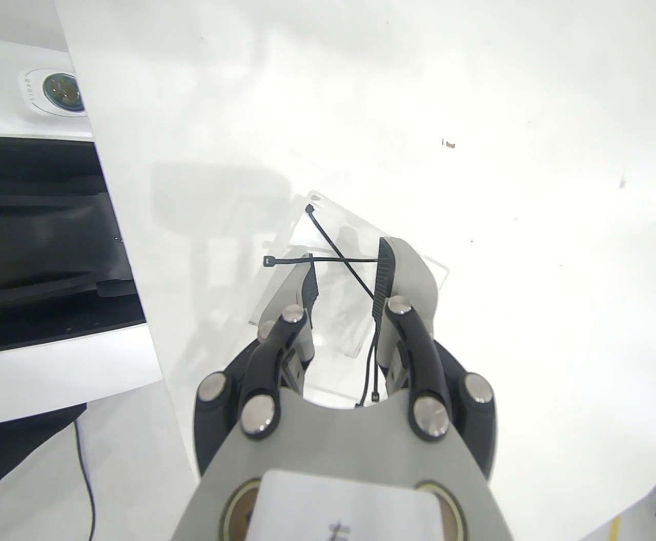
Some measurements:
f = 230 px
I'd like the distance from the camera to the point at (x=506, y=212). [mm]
About 191 mm
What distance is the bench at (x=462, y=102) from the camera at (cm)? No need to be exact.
About 16 cm
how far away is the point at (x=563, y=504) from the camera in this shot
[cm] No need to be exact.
About 29 cm
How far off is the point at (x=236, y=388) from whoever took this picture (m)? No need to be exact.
About 0.07 m
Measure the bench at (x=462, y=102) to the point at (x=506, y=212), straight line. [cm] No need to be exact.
About 9 cm
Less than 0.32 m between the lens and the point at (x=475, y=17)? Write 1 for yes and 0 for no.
1
